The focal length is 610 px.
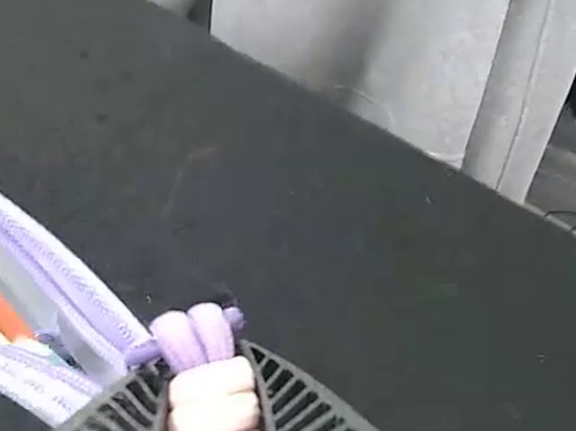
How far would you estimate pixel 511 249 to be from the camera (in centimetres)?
34.4

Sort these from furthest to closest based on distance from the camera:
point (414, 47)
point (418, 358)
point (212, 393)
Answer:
point (414, 47) → point (418, 358) → point (212, 393)

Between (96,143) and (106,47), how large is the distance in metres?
0.077

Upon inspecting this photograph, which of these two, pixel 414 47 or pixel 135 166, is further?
pixel 414 47

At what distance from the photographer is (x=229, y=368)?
11.7 cm

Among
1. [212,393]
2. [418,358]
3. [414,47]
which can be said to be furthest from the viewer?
[414,47]

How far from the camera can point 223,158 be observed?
0.356m

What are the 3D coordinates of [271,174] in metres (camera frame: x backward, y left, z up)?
(-0.354, 0.010, 0.023)

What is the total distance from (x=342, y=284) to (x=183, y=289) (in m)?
0.083

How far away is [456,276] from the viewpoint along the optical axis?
33.1cm

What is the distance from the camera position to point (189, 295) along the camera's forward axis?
0.309 m

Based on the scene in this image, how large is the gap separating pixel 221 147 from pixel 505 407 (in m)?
0.205

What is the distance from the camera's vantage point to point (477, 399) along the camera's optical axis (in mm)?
297

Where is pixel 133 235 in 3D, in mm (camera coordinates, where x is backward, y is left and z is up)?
(-323, 83, -11)

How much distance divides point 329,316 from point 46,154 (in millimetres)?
183

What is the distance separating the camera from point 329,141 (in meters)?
0.371

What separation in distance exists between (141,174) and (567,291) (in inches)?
9.46

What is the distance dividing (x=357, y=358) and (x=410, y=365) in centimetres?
2.6

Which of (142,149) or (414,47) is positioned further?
(414,47)

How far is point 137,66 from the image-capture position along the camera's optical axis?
387 mm

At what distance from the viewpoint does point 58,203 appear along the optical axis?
32.9 cm

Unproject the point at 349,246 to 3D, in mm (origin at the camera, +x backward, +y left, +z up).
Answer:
(-334, -33, -17)

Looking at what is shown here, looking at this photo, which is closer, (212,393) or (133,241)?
(212,393)
